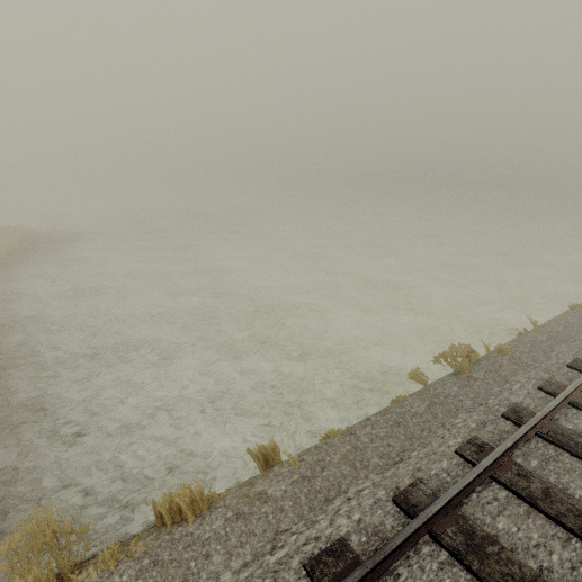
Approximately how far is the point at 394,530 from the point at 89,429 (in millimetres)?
5859

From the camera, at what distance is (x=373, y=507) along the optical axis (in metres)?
4.57

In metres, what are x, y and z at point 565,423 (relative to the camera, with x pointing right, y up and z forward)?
(4.71, -2.27, 5.89)

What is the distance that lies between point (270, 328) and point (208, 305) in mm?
2827

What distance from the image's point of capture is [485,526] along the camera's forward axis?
4.27 meters

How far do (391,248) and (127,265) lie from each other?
15101mm

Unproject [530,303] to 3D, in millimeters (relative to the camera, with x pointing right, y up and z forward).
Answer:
(9919, -503, 14267)

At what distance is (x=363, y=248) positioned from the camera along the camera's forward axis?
880 inches

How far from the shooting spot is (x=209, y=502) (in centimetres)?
506

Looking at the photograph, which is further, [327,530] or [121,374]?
[121,374]

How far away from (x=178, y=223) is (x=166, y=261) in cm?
987

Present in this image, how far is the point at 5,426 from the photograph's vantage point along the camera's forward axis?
7.21 meters

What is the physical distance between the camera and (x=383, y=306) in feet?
44.9

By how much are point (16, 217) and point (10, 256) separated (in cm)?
1304

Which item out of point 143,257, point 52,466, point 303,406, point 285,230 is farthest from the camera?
point 285,230

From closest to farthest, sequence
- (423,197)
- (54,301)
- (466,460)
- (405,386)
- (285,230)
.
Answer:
(466,460), (405,386), (54,301), (285,230), (423,197)

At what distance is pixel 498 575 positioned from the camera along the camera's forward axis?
3709 millimetres

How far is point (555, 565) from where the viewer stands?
383cm

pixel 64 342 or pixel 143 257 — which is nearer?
pixel 64 342

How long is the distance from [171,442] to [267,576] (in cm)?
362

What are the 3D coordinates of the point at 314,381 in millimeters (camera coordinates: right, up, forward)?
(612, -2228, 8929)

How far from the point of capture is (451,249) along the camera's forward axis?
22.8m

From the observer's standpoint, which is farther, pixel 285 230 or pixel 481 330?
pixel 285 230
